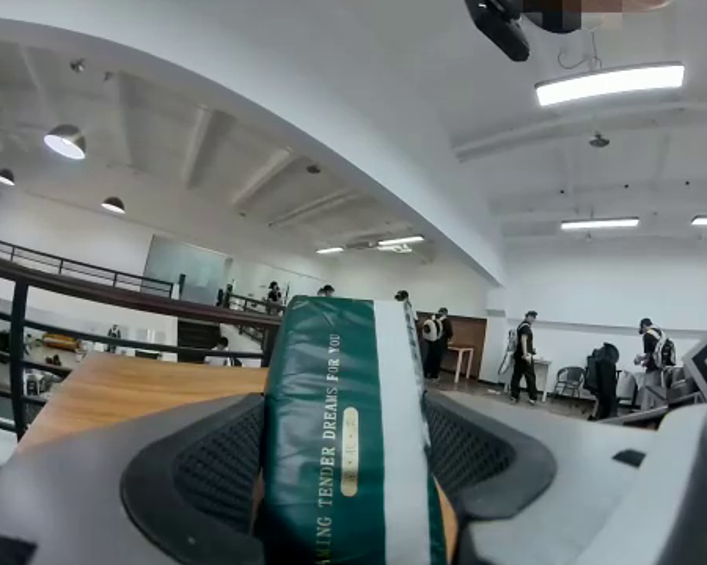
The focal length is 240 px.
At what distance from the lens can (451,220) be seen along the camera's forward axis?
271.9 centimetres

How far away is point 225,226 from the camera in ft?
18.61

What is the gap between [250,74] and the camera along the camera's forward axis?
1.04 metres

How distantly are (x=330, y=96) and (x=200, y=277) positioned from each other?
5667 mm

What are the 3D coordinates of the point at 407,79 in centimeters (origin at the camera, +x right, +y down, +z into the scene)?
(60.5, -219.4, 205.4)

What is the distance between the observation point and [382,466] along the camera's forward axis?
7.0 centimetres

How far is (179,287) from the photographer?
4916 millimetres

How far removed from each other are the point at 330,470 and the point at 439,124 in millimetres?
3437

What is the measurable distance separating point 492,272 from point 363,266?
3.27 m

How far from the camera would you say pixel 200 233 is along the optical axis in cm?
528.2

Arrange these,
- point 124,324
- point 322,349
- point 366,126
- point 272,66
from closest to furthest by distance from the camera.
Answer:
1. point 322,349
2. point 272,66
3. point 366,126
4. point 124,324

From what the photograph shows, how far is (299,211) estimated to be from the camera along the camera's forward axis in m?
5.56

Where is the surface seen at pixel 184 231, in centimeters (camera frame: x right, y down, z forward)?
(-418.8, -126.7, 503.2)

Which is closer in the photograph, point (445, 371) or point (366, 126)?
point (366, 126)

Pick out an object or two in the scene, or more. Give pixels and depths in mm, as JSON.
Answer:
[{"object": "packet", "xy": [346, 496], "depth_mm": 63}]

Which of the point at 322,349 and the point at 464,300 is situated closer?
the point at 322,349

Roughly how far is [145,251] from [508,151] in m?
7.39

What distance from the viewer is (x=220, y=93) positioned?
99.6 centimetres
